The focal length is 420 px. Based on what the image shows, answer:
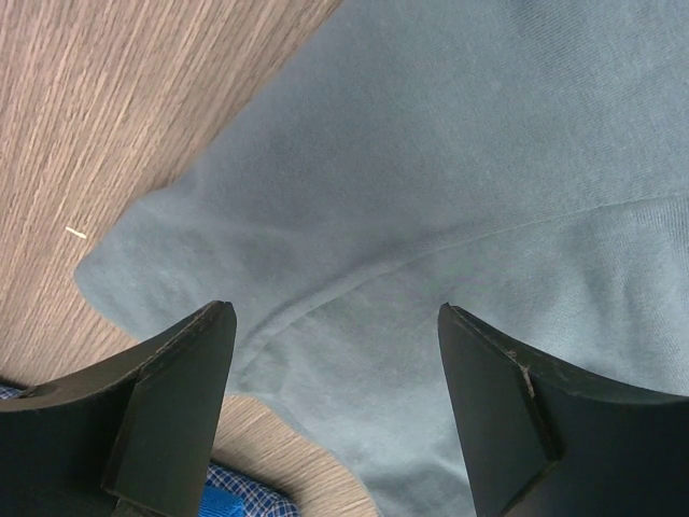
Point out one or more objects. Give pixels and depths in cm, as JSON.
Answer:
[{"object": "cloth", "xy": [431, 194], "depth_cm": 13.7}]

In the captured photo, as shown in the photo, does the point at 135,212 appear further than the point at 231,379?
No

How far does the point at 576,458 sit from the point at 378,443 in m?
0.151

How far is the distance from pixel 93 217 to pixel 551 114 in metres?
0.190

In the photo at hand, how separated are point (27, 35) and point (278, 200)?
0.113 m

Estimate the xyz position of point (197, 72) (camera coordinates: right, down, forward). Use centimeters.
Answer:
(-5.1, -6.5, 14.6)

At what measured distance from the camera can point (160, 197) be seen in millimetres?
162

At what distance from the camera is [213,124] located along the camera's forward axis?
0.154 m

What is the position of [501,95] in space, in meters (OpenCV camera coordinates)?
(0.043, -0.046, 0.116)

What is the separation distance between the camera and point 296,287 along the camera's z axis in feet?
0.553

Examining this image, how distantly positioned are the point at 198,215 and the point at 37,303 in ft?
0.482

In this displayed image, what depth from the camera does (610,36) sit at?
4.18 inches

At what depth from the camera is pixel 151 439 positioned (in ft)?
0.275

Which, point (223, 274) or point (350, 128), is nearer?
point (350, 128)

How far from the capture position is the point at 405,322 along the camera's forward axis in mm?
167

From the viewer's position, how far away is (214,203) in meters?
0.157

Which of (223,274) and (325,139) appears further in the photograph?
(223,274)

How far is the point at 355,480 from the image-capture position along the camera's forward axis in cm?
24.2
